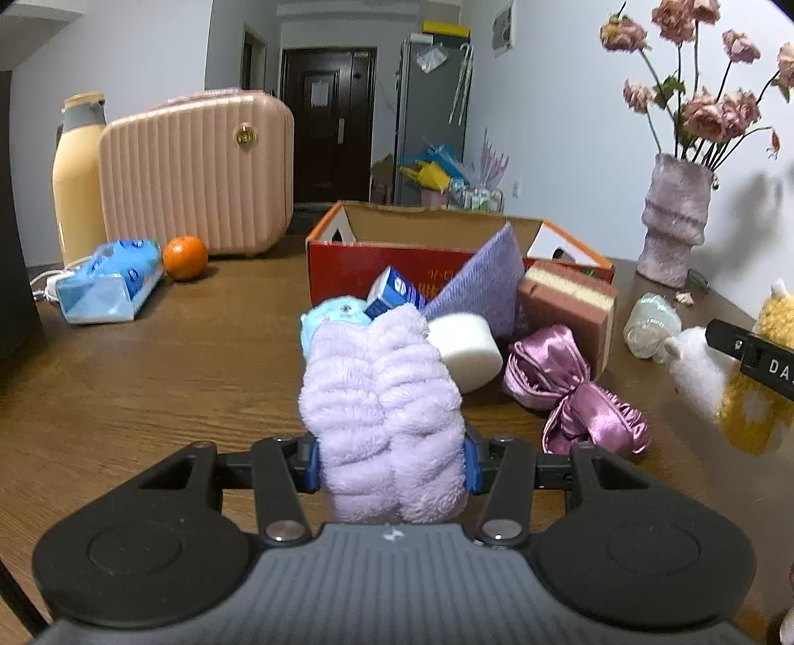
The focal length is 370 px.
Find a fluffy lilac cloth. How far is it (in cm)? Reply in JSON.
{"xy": [378, 402], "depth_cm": 12.3}
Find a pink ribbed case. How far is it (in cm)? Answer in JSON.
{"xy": [183, 166], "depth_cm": 41.7}
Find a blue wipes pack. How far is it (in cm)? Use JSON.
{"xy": [108, 290], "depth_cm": 30.8}
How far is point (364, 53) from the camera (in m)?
3.656
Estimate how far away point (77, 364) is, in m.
0.257
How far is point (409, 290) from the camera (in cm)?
29.3
